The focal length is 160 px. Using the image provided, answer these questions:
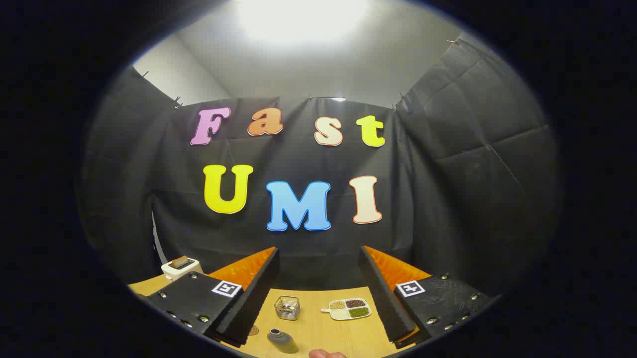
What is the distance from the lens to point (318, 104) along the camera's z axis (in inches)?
39.47

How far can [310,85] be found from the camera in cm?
187.0

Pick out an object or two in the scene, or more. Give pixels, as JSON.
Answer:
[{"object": "white toaster", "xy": [180, 269]}, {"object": "wooden table", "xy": [329, 333]}, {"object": "dark grey bottle", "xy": [282, 341]}, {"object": "small wire basket", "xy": [287, 307]}]

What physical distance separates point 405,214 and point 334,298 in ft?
2.13

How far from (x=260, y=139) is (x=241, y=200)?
0.43 metres

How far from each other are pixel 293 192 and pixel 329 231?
306mm

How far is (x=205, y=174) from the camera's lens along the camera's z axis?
31.87 inches

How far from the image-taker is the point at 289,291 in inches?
25.09

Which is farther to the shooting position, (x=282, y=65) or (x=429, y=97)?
(x=282, y=65)

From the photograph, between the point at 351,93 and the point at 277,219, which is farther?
the point at 351,93

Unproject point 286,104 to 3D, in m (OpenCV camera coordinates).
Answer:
(-0.245, -0.638, 0.975)

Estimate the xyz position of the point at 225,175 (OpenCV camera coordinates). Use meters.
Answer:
(-0.556, -0.065, 0.826)

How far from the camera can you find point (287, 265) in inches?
30.05

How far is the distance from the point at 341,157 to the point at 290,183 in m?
0.34

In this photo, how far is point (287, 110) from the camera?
965 millimetres

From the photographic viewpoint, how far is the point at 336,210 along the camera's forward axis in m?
0.85

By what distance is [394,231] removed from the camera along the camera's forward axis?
0.83 metres

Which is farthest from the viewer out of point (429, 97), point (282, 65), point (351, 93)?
point (351, 93)
